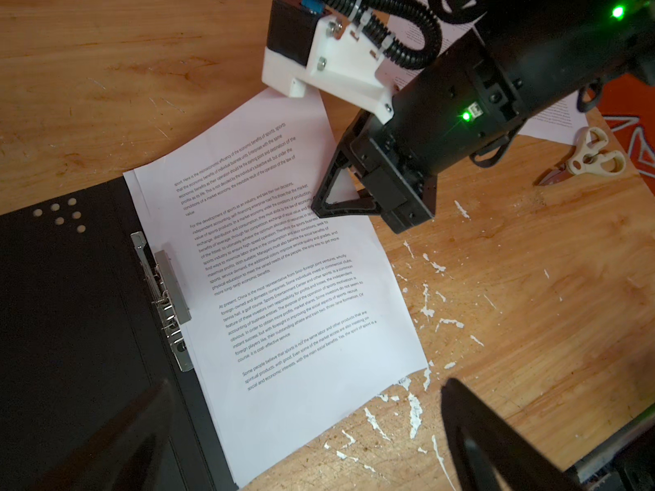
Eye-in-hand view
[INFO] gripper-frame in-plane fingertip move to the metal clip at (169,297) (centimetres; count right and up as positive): -12.8, -8.1
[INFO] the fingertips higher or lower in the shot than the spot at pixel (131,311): lower
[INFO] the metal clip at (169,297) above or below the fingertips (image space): above
